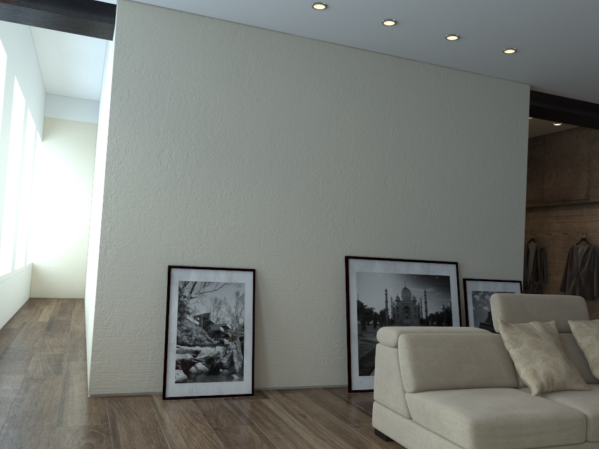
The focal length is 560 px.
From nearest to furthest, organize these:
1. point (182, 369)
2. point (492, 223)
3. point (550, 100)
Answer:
1. point (182, 369)
2. point (492, 223)
3. point (550, 100)

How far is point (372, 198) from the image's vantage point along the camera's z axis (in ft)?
16.5

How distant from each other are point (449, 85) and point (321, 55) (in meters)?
1.34

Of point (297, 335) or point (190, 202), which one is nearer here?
point (190, 202)

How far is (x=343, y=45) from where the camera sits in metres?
4.97

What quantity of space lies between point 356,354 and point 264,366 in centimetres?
78

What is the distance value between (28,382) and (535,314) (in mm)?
3845

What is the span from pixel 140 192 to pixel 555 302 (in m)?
3.13

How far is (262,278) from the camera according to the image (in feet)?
15.2

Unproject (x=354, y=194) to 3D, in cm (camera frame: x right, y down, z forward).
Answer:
(49, -26, 497)

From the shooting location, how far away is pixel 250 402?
4217 mm

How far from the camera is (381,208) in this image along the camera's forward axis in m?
5.07

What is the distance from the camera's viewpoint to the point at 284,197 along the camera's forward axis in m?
4.73

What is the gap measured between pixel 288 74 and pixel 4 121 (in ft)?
10.8

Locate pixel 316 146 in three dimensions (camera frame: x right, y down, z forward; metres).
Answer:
(0.15, -0.67, 4.85)

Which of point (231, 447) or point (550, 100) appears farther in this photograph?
point (550, 100)

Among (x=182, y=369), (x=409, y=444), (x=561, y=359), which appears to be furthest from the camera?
(x=182, y=369)

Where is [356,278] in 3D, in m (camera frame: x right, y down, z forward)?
(0.50, 0.48, 4.90)

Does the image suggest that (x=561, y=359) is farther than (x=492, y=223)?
No

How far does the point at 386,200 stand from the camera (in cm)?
509

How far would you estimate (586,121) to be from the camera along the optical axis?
21.8 ft

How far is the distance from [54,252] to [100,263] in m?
7.50

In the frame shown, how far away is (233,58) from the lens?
4610 mm
